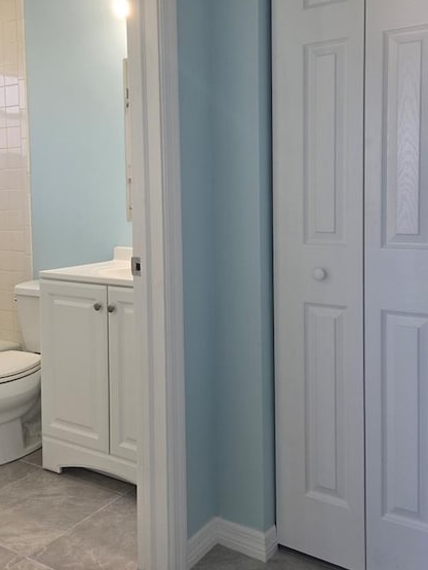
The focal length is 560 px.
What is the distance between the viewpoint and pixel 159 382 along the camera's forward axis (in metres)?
1.78

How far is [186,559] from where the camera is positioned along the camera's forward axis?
1888 millimetres

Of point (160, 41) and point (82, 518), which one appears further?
point (82, 518)

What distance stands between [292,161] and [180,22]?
0.56 m

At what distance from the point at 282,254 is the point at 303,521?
89 centimetres

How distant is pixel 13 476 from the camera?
2.60m

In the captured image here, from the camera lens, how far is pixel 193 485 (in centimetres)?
191

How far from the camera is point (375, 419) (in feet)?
5.62

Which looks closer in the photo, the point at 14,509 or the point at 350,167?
the point at 350,167

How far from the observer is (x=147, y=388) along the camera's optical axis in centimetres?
179

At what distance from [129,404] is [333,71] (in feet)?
4.77

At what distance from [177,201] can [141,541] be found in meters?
1.10

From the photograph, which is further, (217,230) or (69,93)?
(69,93)

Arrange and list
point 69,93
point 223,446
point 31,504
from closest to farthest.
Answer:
point 223,446
point 31,504
point 69,93

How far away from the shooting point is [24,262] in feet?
10.3

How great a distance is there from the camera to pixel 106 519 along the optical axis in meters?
2.22

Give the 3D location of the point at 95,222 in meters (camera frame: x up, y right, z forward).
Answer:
(0.32, -0.59, 2.83)

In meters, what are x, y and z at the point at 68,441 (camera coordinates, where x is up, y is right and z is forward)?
(-0.67, -0.63, 2.51)

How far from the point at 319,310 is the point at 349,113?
2.04 feet

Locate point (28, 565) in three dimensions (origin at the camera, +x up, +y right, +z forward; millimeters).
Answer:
(-916, -608, 1957)

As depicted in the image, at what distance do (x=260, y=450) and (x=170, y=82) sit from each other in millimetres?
1217

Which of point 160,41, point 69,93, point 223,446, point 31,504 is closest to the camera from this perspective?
point 160,41

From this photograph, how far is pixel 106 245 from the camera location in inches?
111
